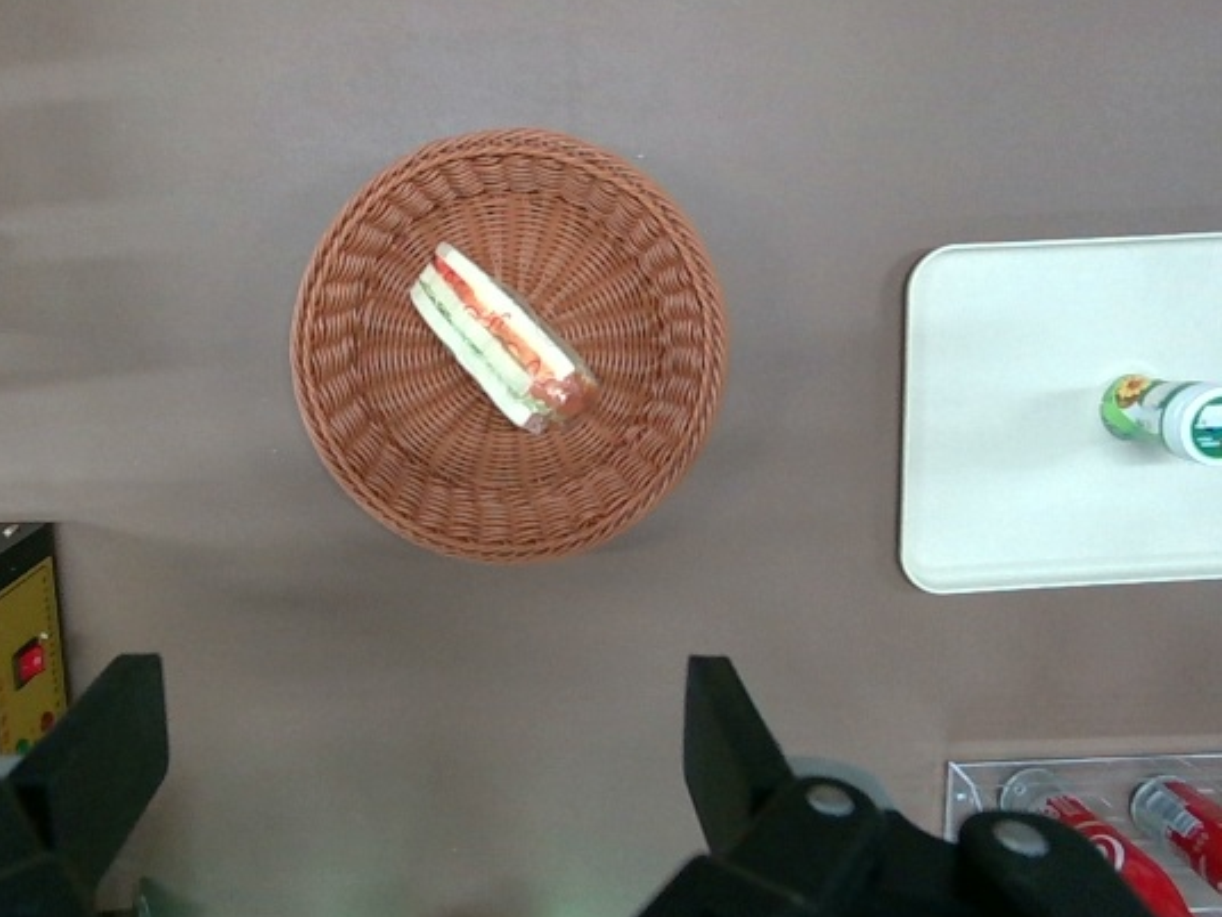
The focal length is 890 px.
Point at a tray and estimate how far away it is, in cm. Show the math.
Pixel: (1017, 420)
Edge pixels: (1060, 240), (1060, 587)
Size in the image = 587 - 240 = 347 px
Actual size ≈ 25.6 cm
Depth = focal length · actual size / size in the image = 890 · 25.6 / 347 = 65.7 cm
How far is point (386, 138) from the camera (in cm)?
59.9
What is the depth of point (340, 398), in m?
0.586
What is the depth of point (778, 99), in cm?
59.8
